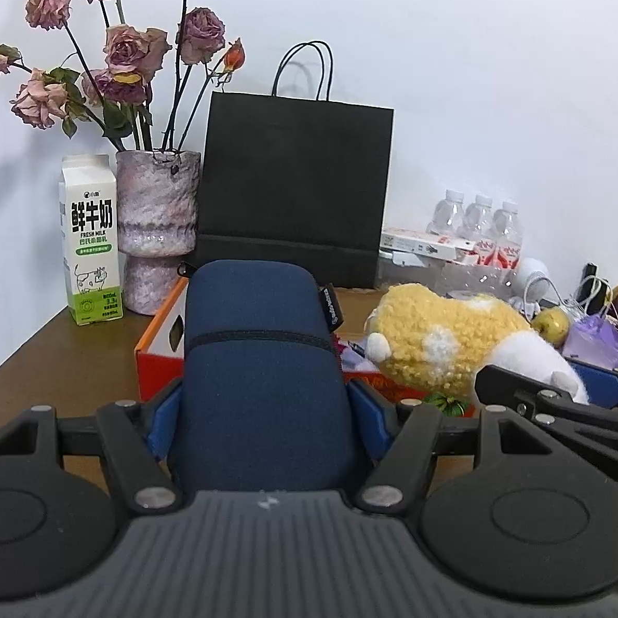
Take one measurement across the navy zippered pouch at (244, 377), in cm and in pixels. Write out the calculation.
True size ~ 5.9 cm
Endpoints: (182, 382), (341, 370)
Size in pixels = sqrt((341 - 182)**2 + (382 - 370)**2) = 159 px
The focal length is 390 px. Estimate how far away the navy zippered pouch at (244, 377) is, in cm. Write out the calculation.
Distance from the camera = focal length * true size / size in pixels = 390 * 5.9 / 159 = 14.5 cm
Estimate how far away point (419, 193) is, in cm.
61.3
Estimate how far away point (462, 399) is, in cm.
17.6
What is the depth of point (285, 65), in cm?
53.7
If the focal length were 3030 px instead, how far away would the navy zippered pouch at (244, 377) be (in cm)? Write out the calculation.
Distance from the camera = focal length * true size / size in pixels = 3030 * 5.9 / 159 = 112.4 cm
